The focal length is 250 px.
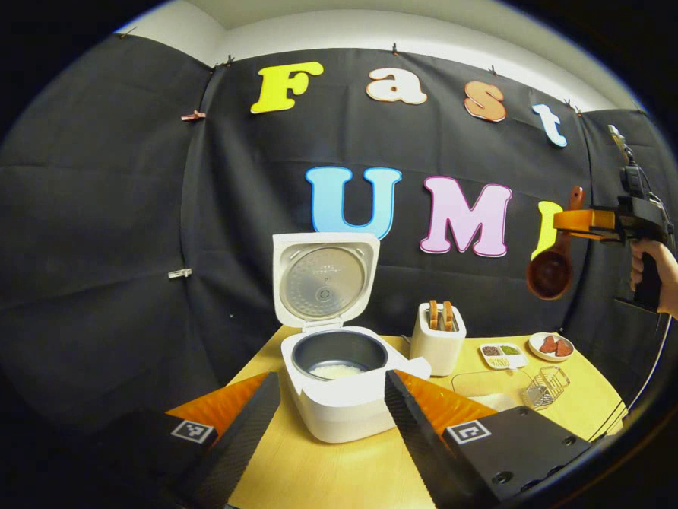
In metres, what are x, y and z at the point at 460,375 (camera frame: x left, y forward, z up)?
(-0.344, 0.538, -0.376)

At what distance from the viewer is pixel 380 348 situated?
486 millimetres

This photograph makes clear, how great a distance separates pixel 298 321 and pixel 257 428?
1.506 ft

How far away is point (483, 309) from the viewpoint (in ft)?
2.666

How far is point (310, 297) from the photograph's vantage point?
53.2 centimetres

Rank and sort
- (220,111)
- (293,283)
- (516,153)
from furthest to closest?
(220,111), (516,153), (293,283)

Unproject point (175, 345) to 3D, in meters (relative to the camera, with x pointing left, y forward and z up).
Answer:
(0.632, 0.726, -0.398)

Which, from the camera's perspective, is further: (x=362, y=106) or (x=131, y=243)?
(x=362, y=106)

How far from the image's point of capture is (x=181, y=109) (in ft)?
2.166

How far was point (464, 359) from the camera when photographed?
2.027ft

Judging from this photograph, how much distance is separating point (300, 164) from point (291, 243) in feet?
1.597

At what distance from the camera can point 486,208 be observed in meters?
0.755

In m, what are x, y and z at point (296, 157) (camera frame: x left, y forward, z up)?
(0.148, 0.801, 0.395)

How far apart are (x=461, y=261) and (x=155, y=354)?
1177 millimetres

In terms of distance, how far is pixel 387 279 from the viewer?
0.839m

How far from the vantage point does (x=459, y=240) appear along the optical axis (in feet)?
2.588

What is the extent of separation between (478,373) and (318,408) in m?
0.517

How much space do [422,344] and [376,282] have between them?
0.334m

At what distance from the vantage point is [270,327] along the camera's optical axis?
0.912 metres

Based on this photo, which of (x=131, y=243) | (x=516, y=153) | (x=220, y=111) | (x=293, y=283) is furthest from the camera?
(x=220, y=111)

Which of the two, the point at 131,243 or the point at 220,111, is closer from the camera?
the point at 131,243

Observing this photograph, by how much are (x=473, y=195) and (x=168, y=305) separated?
120.3 cm

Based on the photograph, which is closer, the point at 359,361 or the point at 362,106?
the point at 359,361
